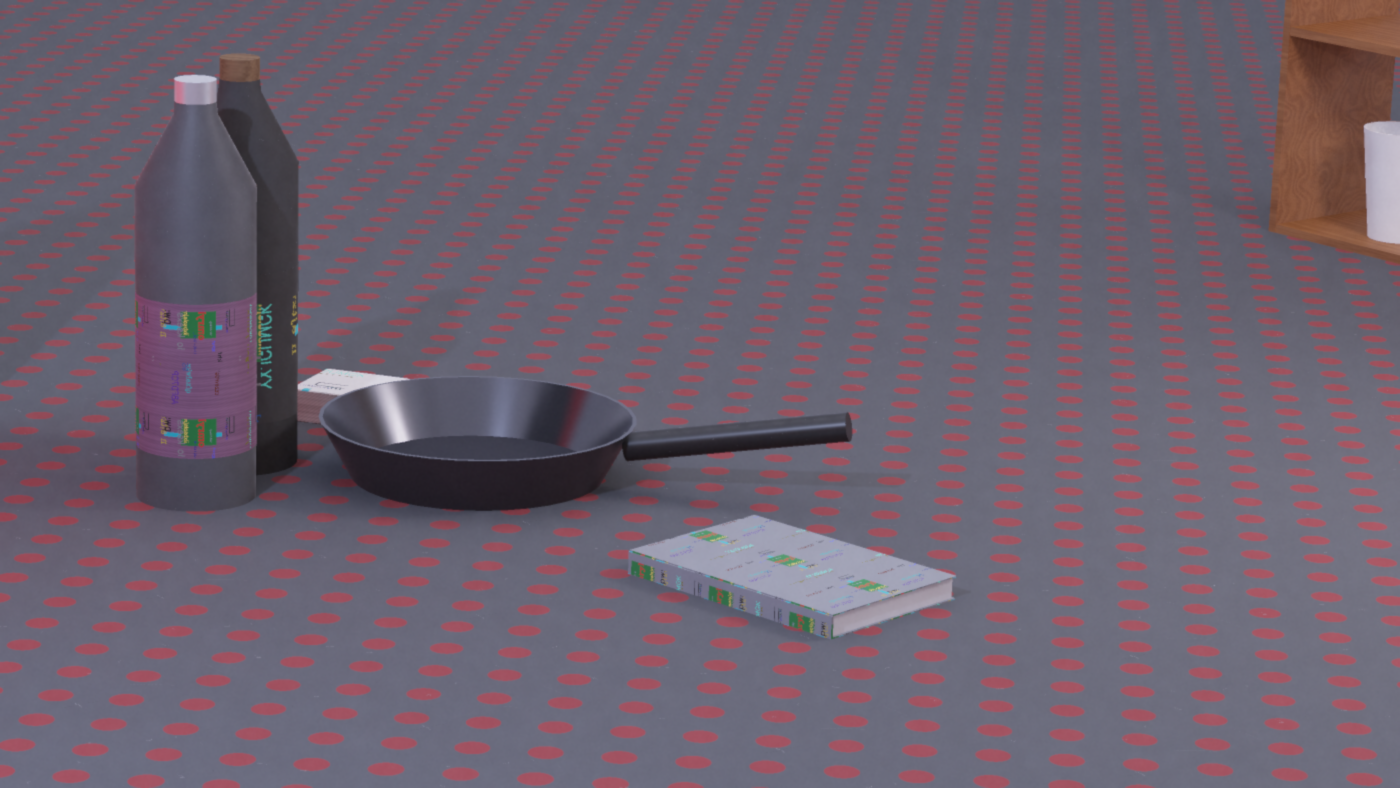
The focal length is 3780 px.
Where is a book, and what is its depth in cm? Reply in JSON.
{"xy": [792, 576], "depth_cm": 259.2}
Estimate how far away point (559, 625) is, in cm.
252.8
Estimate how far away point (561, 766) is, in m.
2.27
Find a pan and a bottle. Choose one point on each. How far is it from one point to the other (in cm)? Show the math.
Pan: at (520, 433), depth ≈ 295.3 cm
Bottle: at (195, 312), depth ≈ 271.2 cm
Gap in the image plane ≈ 23.9 cm
Depth gap = 295.3 - 271.2 = 24.1 cm
Straight-line distance = √(gap in the image plane² + depth gap²) = √(23.9² + 24.1²) = 33.9 cm
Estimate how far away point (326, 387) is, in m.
2.99
